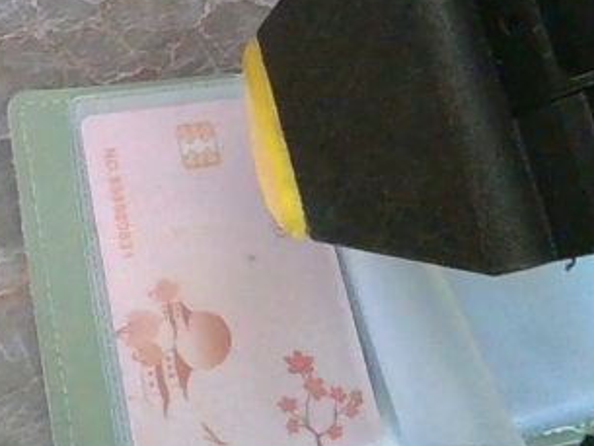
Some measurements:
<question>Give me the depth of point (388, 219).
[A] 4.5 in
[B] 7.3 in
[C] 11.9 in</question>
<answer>A</answer>
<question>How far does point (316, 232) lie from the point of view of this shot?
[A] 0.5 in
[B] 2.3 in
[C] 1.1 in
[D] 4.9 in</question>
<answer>D</answer>
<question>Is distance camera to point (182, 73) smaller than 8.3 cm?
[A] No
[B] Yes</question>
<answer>A</answer>
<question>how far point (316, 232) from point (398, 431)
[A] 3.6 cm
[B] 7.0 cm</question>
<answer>B</answer>
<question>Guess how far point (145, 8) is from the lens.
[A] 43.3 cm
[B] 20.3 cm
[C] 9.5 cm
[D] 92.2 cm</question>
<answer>B</answer>
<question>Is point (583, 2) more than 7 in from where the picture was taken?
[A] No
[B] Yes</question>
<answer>A</answer>
